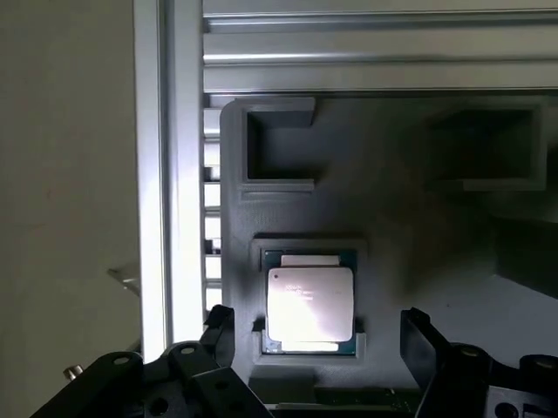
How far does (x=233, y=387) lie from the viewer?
0.259 feet

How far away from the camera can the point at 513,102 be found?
0.136 m

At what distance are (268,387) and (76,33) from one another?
1220 millimetres

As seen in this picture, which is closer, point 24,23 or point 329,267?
point 329,267

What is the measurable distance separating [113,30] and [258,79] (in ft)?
3.549

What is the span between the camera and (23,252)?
42.01 inches

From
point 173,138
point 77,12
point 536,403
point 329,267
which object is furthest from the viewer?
point 77,12

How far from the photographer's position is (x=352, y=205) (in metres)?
0.176

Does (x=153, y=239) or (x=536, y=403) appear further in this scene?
(x=153, y=239)

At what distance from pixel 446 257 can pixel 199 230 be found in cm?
13.1

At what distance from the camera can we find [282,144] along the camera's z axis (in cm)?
17.6

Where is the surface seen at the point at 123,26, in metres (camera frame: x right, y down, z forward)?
(-0.466, -0.560, 1.019)

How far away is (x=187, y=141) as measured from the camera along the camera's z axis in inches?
7.27

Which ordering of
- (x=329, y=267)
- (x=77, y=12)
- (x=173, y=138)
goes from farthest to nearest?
(x=77, y=12) → (x=173, y=138) → (x=329, y=267)

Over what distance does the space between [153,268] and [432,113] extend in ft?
0.552

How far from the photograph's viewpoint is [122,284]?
3.421 feet

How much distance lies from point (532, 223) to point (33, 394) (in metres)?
1.434

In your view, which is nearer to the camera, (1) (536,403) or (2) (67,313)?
(1) (536,403)

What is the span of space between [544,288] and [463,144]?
0.075 metres

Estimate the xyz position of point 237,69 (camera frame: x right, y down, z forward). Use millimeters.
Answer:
(-22, -76, 181)

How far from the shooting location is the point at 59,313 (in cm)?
107.1

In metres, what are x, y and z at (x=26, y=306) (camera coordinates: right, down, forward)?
(-0.800, 0.299, 1.077)

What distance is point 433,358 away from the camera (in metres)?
0.105
